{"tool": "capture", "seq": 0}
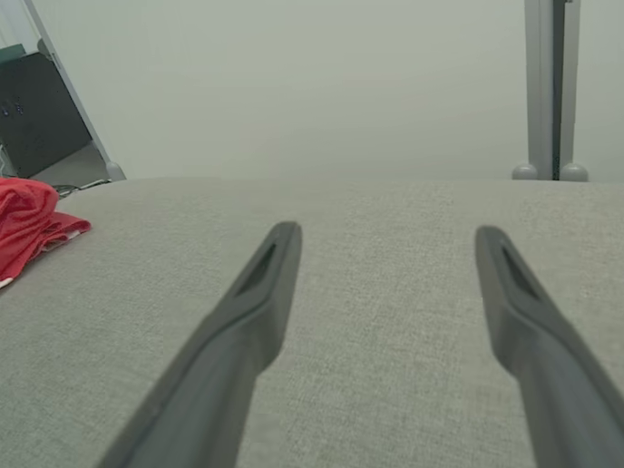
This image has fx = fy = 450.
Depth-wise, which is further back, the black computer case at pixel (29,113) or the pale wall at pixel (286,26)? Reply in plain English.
The black computer case, by depth.
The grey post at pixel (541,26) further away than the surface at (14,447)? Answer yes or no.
Yes.
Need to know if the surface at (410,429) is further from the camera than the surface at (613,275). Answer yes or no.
No.
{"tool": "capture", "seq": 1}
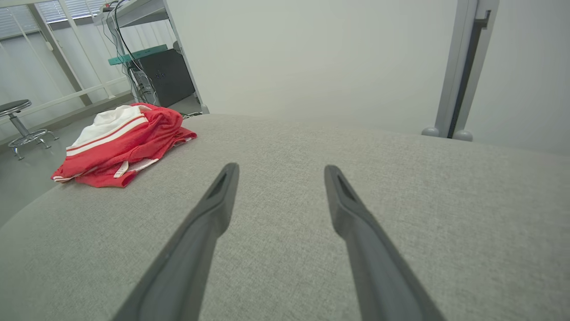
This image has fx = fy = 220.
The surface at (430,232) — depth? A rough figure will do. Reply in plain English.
Its depth is about 178 mm.
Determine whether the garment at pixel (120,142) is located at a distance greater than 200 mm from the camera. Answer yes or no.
Yes.
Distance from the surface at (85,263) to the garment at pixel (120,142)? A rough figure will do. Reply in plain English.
It comes to 203 mm.
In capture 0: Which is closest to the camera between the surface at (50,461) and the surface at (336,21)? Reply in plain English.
Going with the surface at (50,461).
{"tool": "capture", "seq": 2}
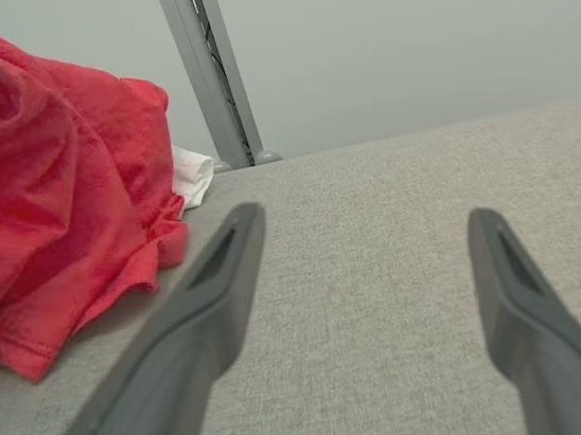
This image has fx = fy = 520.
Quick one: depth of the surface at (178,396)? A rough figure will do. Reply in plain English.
Roughly 71 mm.
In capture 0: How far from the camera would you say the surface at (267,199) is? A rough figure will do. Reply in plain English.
The camera is 469 mm from the surface at (267,199).
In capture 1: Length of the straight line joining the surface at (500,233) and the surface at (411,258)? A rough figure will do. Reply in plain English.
Just about 78 mm.
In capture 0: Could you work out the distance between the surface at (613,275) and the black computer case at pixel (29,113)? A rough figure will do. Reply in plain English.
About 2335 mm apart.
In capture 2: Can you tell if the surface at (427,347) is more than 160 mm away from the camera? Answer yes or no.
Yes.
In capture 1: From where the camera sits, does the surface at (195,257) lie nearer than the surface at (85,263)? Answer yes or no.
Yes.
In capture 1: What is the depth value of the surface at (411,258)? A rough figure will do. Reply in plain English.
The depth is 163 mm.
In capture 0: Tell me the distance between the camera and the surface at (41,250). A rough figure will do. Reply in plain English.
Maybe 476 mm.
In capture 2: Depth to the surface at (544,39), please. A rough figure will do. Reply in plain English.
Approximately 623 mm.
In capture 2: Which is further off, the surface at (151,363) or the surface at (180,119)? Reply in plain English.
The surface at (180,119) is the more distant one.
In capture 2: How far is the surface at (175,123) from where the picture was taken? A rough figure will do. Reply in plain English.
The surface at (175,123) sits about 722 mm away.
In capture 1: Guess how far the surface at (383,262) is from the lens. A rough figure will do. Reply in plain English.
Estimated at 61 mm.
